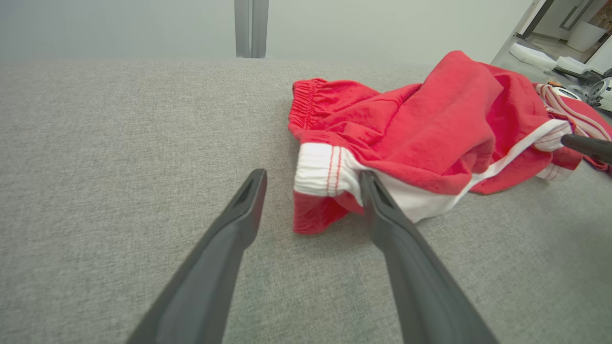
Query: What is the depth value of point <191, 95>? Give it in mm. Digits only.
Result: 226
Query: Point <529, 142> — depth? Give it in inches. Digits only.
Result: 7.4
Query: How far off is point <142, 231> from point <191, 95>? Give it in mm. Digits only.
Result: 143
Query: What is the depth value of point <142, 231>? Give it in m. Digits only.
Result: 0.130
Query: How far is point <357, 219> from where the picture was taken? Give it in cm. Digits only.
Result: 15.9
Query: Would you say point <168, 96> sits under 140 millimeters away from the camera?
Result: no
